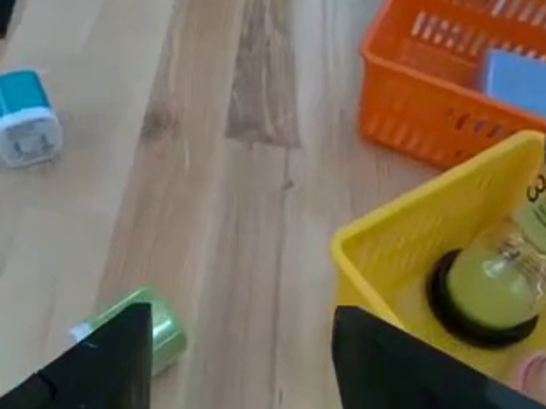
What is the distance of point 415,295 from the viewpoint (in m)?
0.260

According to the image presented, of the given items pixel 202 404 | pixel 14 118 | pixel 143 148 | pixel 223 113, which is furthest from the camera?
pixel 223 113

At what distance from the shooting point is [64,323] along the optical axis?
224mm

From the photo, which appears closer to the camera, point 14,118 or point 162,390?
point 162,390

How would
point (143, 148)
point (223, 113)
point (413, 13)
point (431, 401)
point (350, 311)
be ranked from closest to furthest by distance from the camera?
point (431, 401), point (350, 311), point (143, 148), point (223, 113), point (413, 13)

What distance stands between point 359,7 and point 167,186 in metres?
0.190

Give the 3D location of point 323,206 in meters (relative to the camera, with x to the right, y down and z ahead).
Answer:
(0.023, 0.001, 0.283)

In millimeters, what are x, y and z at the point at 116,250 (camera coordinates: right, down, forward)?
(-70, 20, 248)

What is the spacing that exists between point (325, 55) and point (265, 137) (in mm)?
78

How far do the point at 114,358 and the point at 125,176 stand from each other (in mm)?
205

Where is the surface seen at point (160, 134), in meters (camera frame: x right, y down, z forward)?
(-0.059, -0.036, 0.292)

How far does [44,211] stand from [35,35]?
0.126 metres

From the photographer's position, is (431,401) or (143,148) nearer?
(431,401)

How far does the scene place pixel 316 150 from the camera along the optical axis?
30.3 centimetres

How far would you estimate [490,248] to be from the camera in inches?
9.47

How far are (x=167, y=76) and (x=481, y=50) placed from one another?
0.182m

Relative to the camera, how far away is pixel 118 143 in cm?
28.5

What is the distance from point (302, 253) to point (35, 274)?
11.9 centimetres

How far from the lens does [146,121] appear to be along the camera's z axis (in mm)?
296

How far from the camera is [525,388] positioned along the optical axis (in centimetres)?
23.2

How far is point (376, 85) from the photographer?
27.7 centimetres

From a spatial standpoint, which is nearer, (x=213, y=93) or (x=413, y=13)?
(x=213, y=93)

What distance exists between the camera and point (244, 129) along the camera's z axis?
30.4cm
